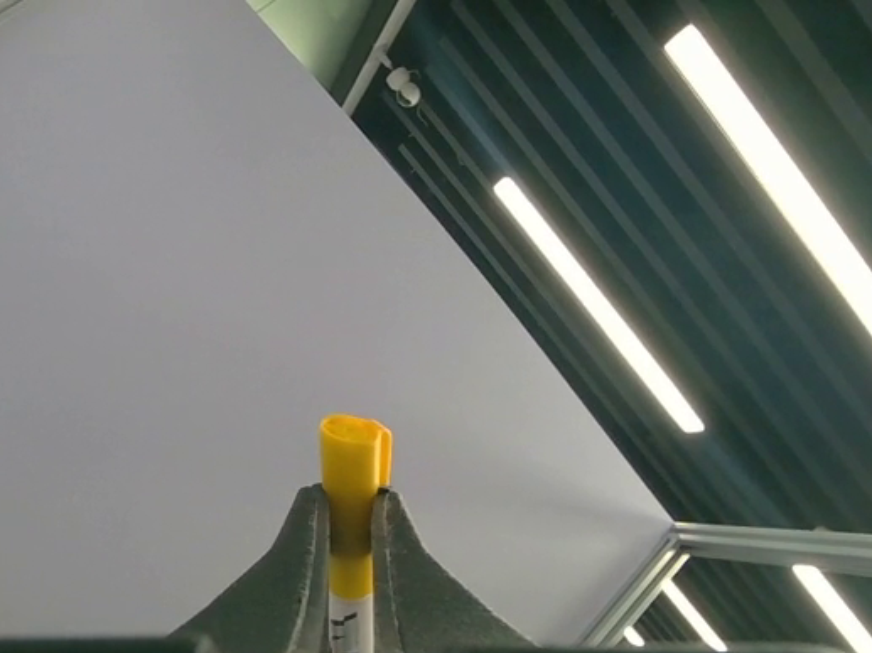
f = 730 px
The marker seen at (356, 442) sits one hundred thirty-six millimetres from the camera.
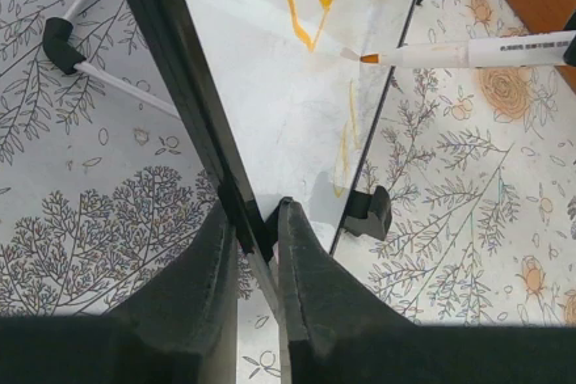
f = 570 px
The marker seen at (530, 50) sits one hundred seventy-two millimetres from the camera.
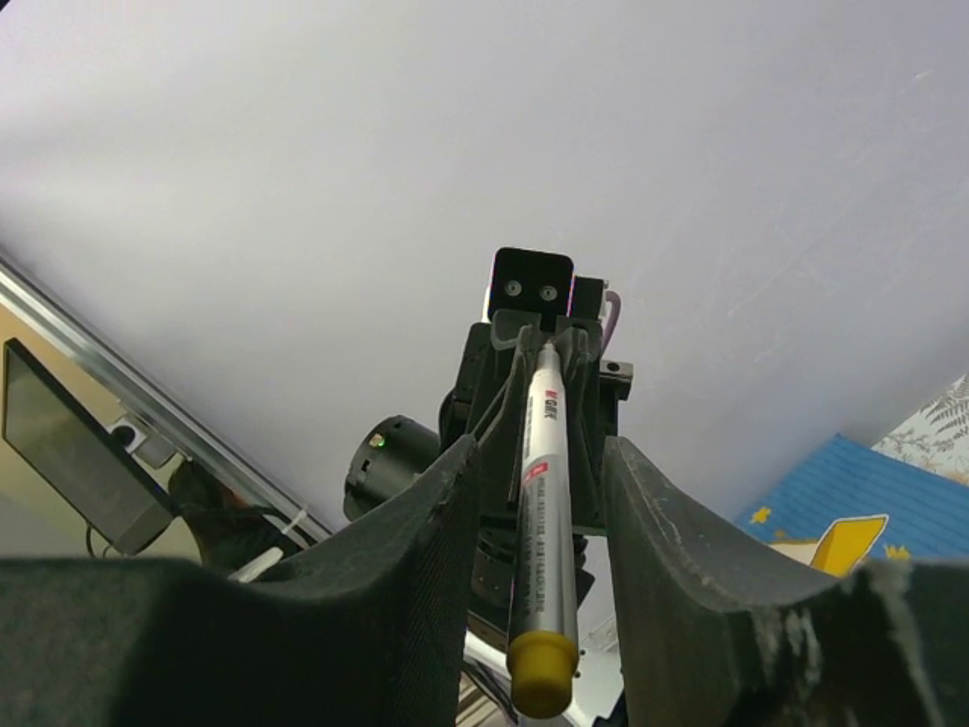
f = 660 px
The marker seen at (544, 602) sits one hundred one millimetres from the camera.
